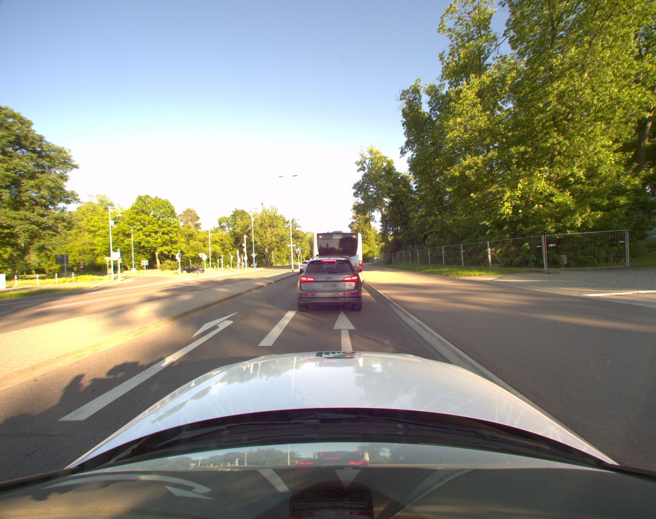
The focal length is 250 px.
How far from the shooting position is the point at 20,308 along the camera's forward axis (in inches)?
365

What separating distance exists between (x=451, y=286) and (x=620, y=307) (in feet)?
17.1

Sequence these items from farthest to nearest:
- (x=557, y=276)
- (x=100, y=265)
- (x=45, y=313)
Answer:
(x=100, y=265) > (x=557, y=276) > (x=45, y=313)

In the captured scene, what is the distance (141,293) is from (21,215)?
911 inches

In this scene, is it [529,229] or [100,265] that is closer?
[529,229]

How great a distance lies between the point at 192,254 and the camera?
74.6m

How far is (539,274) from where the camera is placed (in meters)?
12.3

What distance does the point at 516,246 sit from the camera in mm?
15666

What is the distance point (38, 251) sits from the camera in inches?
1072

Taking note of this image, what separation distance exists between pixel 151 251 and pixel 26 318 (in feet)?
241

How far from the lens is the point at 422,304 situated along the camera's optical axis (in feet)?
22.6

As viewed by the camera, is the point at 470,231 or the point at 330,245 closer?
the point at 330,245

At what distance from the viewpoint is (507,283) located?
33.6 feet

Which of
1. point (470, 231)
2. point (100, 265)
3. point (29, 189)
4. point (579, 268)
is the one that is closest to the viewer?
point (579, 268)

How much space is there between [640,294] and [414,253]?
2792cm

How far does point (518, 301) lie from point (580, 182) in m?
16.2

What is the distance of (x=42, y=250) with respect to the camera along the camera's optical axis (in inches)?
1081

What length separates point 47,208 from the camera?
97.2 feet

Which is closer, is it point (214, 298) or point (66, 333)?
point (66, 333)

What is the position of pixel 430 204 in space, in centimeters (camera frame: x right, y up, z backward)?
(1174, 630, -2946)

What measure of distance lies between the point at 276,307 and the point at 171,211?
77.4 meters

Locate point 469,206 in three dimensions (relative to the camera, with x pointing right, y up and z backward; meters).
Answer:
(11.21, 4.13, -20.12)

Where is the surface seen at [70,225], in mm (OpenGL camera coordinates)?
(-31202, 3837, -29198)
